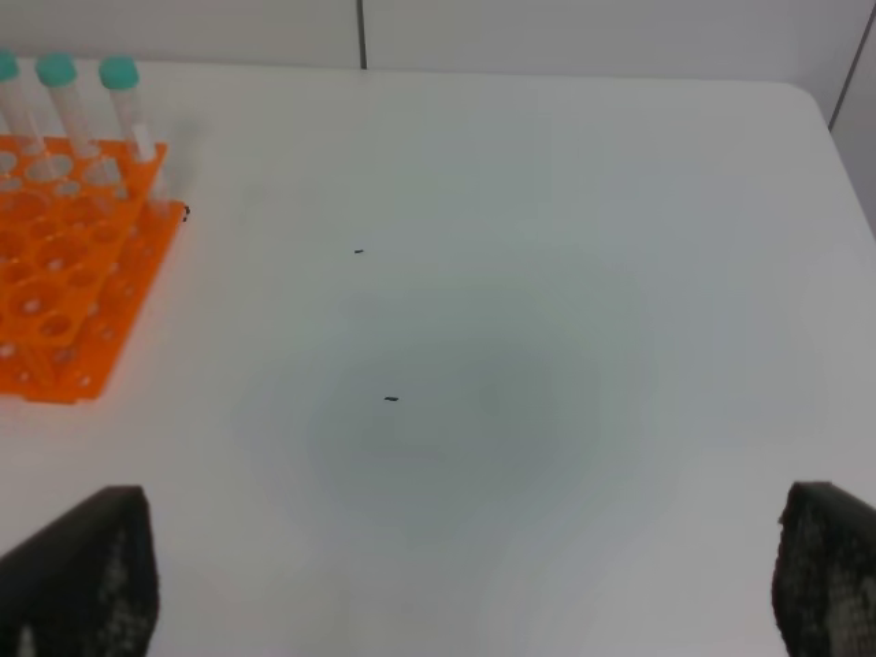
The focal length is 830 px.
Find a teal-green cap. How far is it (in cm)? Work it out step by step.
Pixel: (119, 75)
Opposite edges: (101, 75), (137, 71)
Apparent span = sqrt((137 - 101)**2 + (75 - 71)**2) = 36 px
Actual span ~ 2.0 cm
Distance from the camera = focal length * actual span / apparent span = 830 * 2.0 / 36 = 46.1 cm
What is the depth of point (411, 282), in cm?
52.3
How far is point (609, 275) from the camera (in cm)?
53.2
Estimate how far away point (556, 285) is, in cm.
52.5
